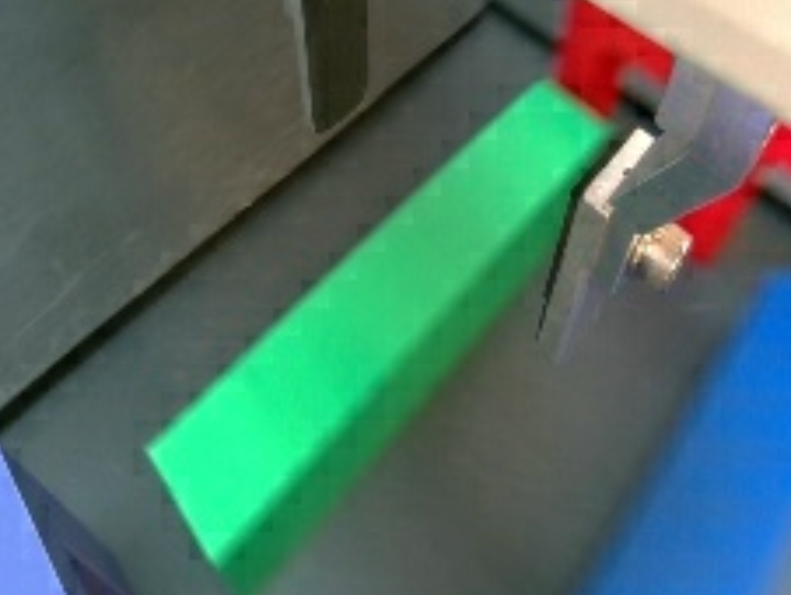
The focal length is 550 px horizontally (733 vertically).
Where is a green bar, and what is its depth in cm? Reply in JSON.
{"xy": [288, 432], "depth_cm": 17.0}
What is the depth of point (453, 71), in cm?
31.0
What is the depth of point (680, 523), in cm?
15.7
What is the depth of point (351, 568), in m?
0.19
